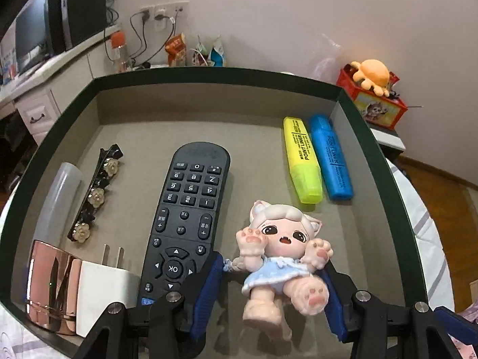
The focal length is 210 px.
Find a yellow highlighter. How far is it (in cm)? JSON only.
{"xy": [303, 164], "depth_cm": 16.6}
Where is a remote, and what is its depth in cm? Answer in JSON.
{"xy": [181, 239], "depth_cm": 11.8}
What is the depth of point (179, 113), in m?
0.191
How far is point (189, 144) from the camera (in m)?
0.151
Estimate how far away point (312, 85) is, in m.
0.185
